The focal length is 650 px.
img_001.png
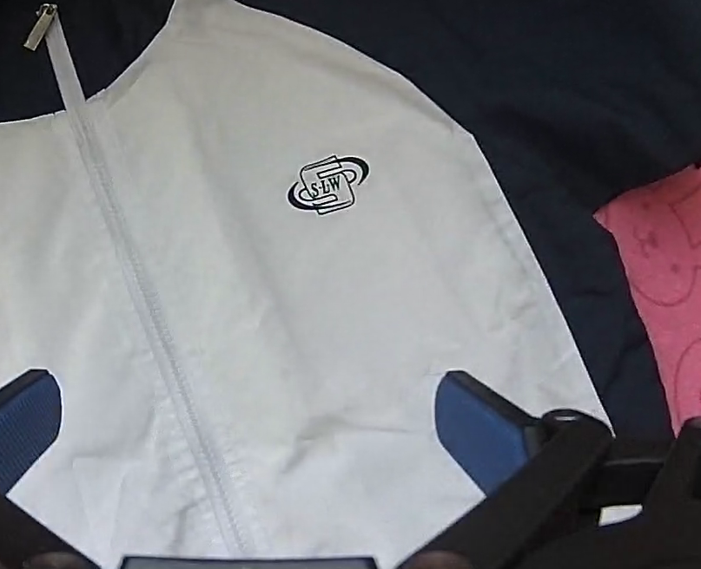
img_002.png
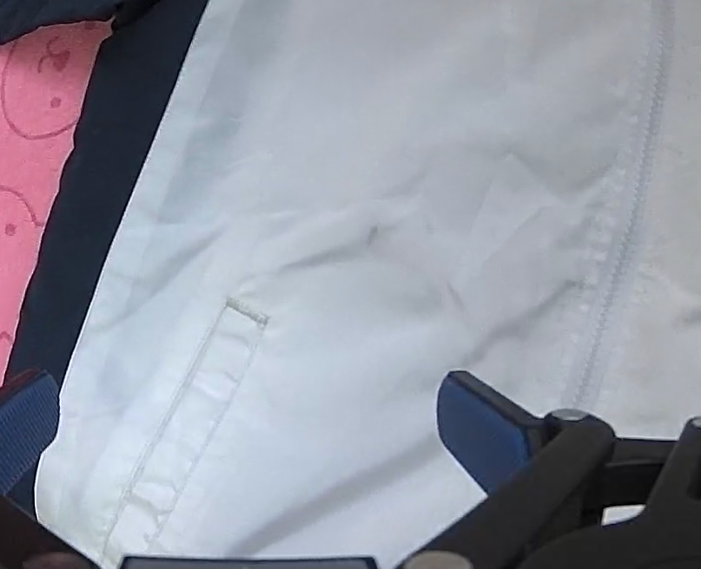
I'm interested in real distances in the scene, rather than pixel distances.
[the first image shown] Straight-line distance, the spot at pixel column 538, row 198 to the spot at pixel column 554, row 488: 28 centimeters.
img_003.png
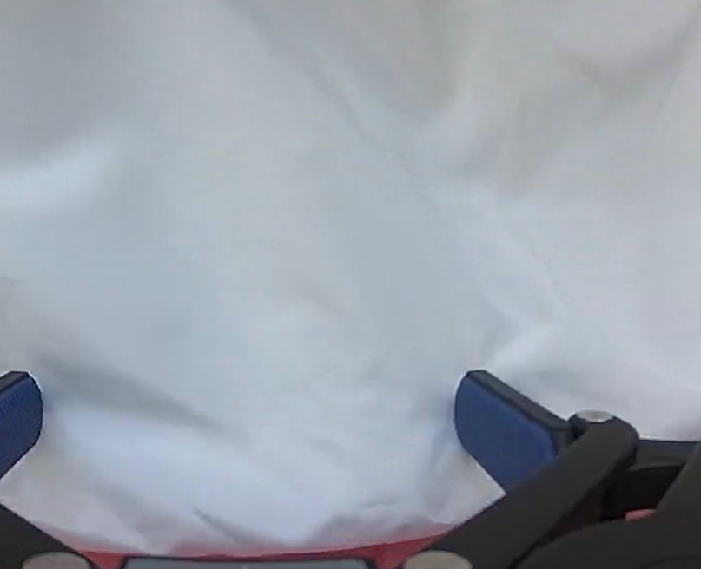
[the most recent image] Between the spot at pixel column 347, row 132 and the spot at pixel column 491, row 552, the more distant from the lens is the spot at pixel column 347, row 132.
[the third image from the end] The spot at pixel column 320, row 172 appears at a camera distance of 33 centimeters.
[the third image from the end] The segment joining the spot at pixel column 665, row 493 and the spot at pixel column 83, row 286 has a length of 27 centimeters.
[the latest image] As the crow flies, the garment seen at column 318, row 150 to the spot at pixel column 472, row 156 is 4 centimeters.
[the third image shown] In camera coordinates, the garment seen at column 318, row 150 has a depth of 15 centimeters.
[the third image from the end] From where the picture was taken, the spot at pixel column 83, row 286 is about 29 centimeters away.
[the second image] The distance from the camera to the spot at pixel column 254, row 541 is 22 centimeters.
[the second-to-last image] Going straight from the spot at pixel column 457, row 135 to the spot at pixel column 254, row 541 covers 17 centimeters.
